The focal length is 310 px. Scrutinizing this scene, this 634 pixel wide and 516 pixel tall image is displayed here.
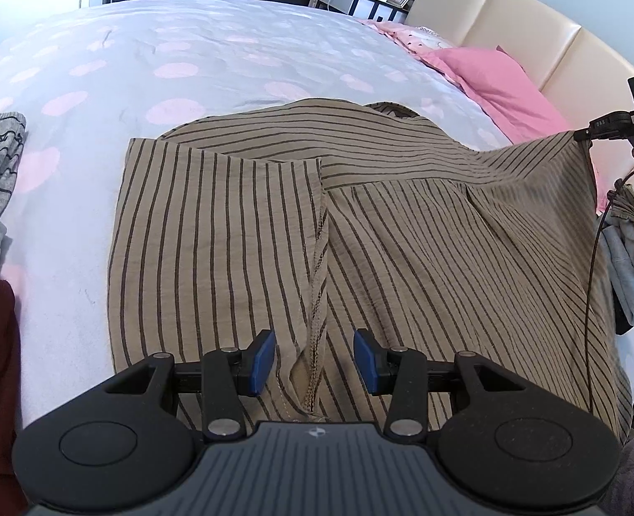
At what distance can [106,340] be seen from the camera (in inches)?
6.04

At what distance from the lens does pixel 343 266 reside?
232 mm

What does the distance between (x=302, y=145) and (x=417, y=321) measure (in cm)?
18.8

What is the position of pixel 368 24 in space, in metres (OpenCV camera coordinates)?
(0.228, -1.037, 1.075)

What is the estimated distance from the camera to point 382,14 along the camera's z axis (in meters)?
1.294

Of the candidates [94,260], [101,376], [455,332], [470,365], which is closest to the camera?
[470,365]

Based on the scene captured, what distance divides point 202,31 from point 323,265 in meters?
0.651

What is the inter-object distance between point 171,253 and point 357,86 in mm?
479

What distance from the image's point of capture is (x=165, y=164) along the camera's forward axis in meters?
0.224

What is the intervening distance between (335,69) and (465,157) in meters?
0.318

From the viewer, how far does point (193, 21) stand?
57.0cm

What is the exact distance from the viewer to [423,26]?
1.205m

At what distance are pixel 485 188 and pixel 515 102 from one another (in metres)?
0.597

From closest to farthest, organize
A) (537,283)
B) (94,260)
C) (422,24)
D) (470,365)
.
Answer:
(470,365) → (94,260) → (537,283) → (422,24)

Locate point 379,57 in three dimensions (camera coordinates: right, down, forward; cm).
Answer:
(17.2, -55.2, 71.3)

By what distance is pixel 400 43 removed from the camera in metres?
0.963

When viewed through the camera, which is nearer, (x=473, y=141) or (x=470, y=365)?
(x=470, y=365)

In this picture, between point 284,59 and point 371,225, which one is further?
point 284,59

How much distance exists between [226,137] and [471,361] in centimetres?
26.4

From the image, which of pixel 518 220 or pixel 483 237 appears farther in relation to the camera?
pixel 518 220

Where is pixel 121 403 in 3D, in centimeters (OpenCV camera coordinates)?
(-4.8, 3.6, 5.9)

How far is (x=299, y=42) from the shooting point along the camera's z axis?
60.9 centimetres

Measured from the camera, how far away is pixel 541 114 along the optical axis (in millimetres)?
662
